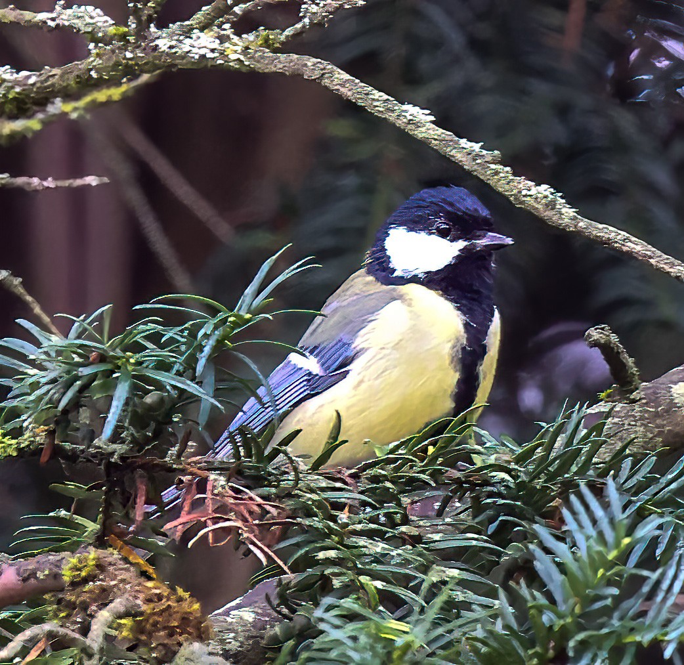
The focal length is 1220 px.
- i need the depth for the great tit at (392, 337)
In inches, please.
- Roughly 11.7 in from the viewpoint.
